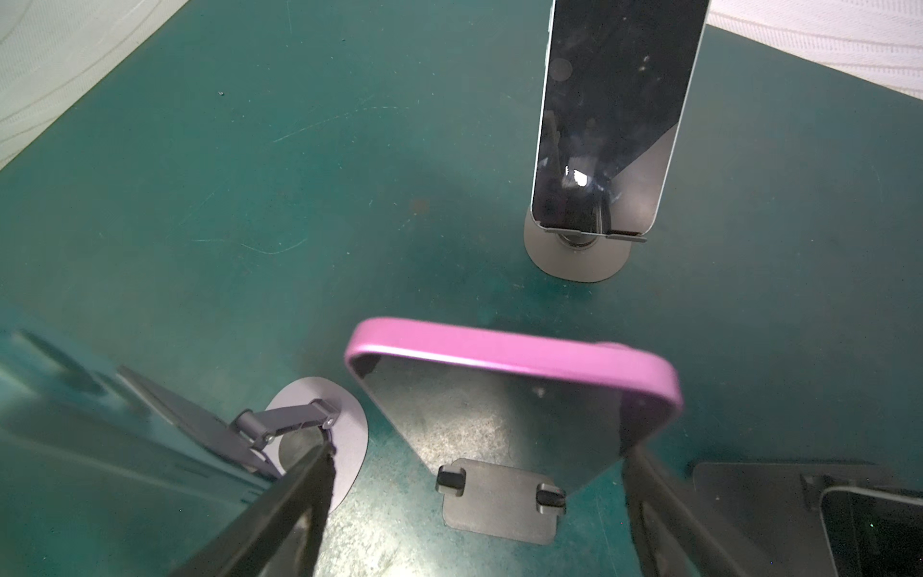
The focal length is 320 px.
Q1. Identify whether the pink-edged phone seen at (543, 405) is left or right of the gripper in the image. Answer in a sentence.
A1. The side of the gripper that the pink-edged phone seen at (543, 405) is on is the right.

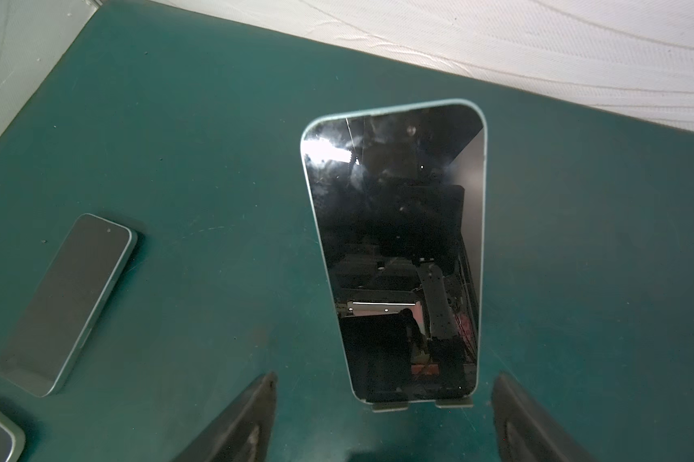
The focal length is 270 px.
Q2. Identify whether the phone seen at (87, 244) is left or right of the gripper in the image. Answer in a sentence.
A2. The side of the gripper that the phone seen at (87, 244) is on is the left.

